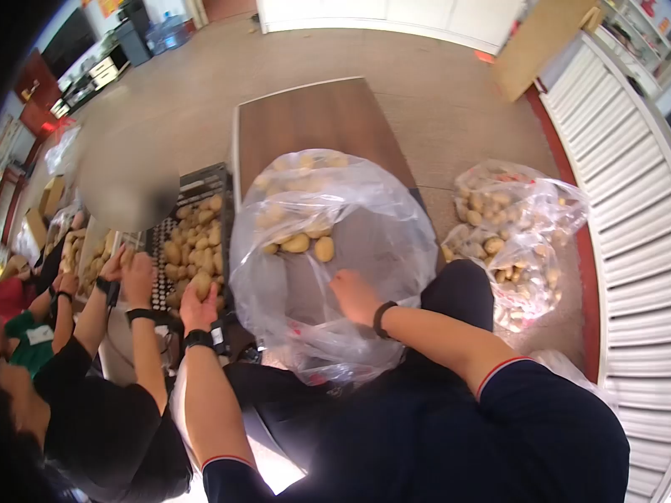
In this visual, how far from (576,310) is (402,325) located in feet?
3.970

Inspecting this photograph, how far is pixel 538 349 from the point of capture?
0.814 m

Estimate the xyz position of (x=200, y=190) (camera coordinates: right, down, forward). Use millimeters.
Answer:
(-517, -229, 861)

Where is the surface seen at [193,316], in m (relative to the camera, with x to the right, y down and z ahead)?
(-0.301, 0.131, 0.471)

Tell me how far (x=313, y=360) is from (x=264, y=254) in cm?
29.9

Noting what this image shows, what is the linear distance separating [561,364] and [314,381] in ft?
3.187

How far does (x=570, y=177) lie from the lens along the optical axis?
3.196 ft

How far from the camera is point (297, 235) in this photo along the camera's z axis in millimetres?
661

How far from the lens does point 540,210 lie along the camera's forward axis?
2.382 feet

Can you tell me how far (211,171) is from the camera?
80.7 cm

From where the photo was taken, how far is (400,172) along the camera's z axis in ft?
2.510

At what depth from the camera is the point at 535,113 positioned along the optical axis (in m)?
1.223

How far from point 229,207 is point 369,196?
0.550m

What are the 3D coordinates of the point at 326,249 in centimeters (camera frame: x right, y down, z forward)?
(-2.4, -0.6, 66.5)

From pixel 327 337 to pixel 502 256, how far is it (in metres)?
0.704

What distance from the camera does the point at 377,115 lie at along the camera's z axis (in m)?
0.802

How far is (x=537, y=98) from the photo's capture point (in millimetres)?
1177
